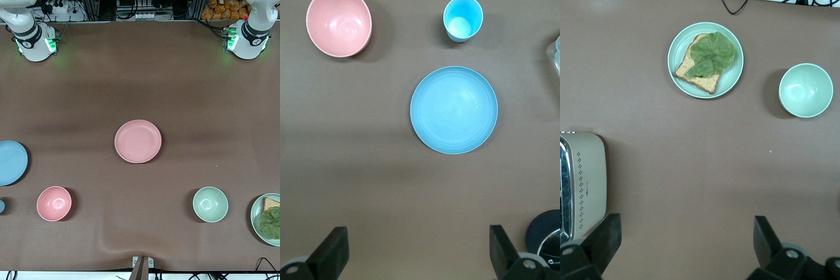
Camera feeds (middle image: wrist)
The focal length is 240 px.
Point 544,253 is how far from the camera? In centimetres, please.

53.8 cm

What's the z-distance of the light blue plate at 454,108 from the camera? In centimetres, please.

55.7 cm

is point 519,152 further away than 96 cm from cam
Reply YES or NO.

NO

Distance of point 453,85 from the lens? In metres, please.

0.548 m

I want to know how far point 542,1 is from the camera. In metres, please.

0.511 m

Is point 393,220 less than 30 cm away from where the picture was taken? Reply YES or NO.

NO

